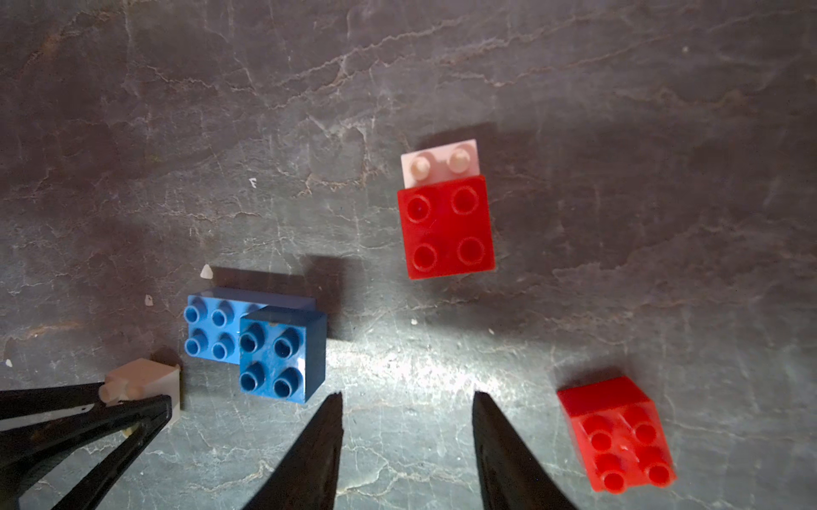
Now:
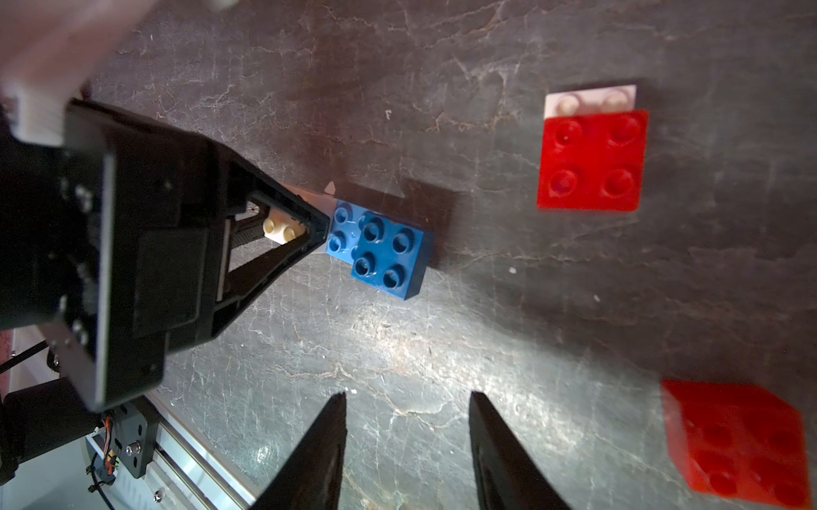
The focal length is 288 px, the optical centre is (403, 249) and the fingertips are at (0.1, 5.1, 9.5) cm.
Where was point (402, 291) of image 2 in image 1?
[299, 395]
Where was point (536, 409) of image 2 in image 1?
[464, 448]
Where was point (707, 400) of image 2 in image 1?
[589, 402]
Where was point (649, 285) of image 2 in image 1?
[529, 310]
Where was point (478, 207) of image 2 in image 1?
[367, 266]
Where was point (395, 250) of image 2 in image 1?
[280, 356]
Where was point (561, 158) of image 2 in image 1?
[417, 233]
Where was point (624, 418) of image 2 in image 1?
[536, 434]
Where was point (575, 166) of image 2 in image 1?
[431, 239]
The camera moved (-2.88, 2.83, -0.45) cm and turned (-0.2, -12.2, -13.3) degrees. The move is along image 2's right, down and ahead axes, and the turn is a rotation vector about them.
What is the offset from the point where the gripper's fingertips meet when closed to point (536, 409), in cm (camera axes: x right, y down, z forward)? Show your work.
In image 1: (464, 448)
Lens distortion: small
With the camera's turn undone = (464, 448) rotated by (0.2, 12.2, 13.3) degrees = (480, 473)
Shift in y = 473 - 409 = 64 px
Pixels from centre = 473 - 249 = 224 px
Depth = (focal length * move down - pixels from centre * move ahead) / shift = (288 * 2.83 - 224 * (-0.45)) / 64 = (815.04 - (-100.8)) / 64 = 915.84 / 64 = 14.3 cm
Right of the camera: about 6.7 cm
Down from the camera: about 7.4 cm
Offset = (right, down, depth) - fingertips = (6.7, 7.4, 14.3) - (0.1, 5.1, 9.5) = (6.6, 2.3, 4.8) cm
Between the fingers? no
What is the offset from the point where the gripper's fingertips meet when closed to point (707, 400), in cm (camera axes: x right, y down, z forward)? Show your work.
In image 1: (589, 402)
Lens distortion: small
With the camera's turn undone = (589, 402) rotated by (0.2, 12.2, 13.3) degrees = (639, 479)
Shift in y = 479 - 400 = 79 px
Pixels from centre = 479 - 249 = 230 px
Depth = (focal length * move down - pixels from centre * move ahead) / shift = (288 * 2.83 - 230 * (-0.45)) / 79 = (815.04 - (-103.5)) / 79 = 918.54 / 79 = 11.6 cm
Right of the camera: about 12.3 cm
Down from the camera: about 5.7 cm
Offset = (right, down, depth) - fingertips = (12.3, 5.7, 11.6) - (0.1, 5.1, 9.5) = (12.2, 0.6, 2.1) cm
Between the fingers? no
